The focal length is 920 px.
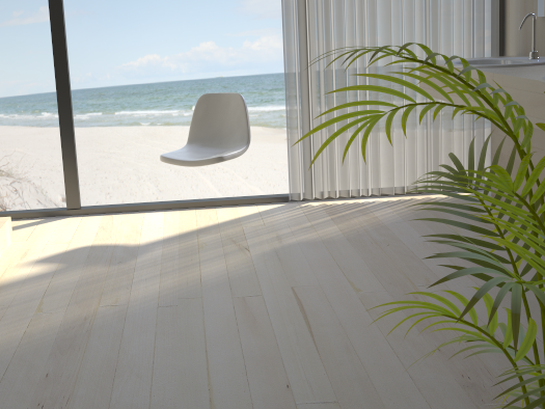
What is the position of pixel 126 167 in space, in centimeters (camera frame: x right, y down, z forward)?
(-248, -62, 1545)

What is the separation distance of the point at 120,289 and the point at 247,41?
39.0ft

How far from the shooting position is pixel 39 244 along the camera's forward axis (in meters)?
4.55

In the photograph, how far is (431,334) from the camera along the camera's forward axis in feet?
10.0

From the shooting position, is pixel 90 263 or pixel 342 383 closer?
pixel 342 383

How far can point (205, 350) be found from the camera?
2.99 meters

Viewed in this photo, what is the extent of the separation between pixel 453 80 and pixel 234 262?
2585 millimetres

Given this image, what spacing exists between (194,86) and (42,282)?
11.7m

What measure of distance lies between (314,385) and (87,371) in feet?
2.36

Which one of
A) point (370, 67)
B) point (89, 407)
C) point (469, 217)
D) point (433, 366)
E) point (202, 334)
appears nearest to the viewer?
point (469, 217)

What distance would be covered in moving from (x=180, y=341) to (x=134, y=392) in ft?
1.44

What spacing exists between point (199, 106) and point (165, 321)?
1.87 meters

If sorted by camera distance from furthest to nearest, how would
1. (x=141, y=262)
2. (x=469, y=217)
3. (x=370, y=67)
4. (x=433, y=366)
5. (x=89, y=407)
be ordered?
1. (x=370, y=67)
2. (x=141, y=262)
3. (x=433, y=366)
4. (x=89, y=407)
5. (x=469, y=217)

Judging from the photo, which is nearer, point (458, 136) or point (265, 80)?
point (458, 136)

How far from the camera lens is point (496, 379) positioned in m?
2.68

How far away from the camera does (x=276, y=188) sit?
15.7 m

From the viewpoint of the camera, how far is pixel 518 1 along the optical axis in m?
5.00

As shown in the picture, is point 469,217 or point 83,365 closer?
point 469,217

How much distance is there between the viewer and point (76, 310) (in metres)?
3.46

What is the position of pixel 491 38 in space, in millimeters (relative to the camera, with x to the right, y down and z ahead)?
(1202, -912, 5146)

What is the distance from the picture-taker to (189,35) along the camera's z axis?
1515 cm

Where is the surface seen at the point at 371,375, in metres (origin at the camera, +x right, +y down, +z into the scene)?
(0.29, 0.50, 2.74)

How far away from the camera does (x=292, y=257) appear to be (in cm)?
409
